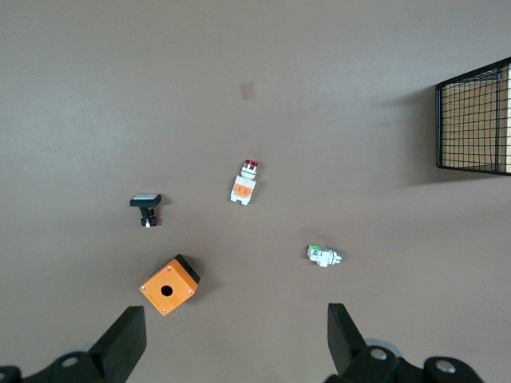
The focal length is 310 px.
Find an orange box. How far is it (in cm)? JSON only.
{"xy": [172, 285], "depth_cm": 56.5}
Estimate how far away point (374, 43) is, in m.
0.554
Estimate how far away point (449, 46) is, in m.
0.555
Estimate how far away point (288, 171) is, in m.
0.593
